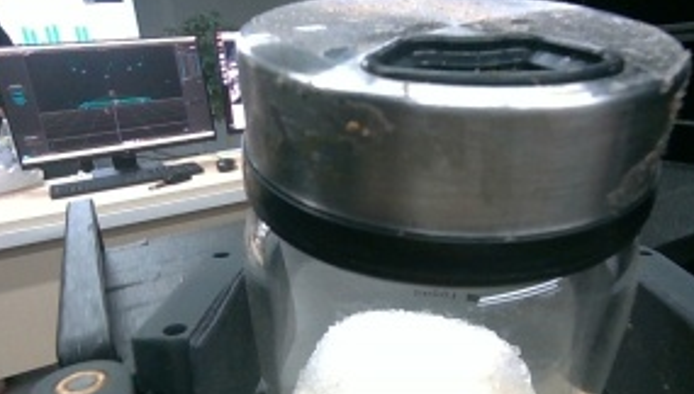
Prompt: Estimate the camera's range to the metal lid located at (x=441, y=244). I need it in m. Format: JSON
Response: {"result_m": 0.061}

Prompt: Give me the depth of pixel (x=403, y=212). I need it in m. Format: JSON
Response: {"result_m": 0.061}

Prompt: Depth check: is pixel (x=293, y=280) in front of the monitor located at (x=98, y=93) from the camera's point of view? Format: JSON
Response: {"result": true}

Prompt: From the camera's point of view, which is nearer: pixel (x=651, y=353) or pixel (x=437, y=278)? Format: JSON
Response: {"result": "pixel (x=437, y=278)"}

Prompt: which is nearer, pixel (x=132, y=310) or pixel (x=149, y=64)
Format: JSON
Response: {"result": "pixel (x=132, y=310)"}

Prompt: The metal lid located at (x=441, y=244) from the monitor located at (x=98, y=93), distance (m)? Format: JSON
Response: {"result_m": 1.782}

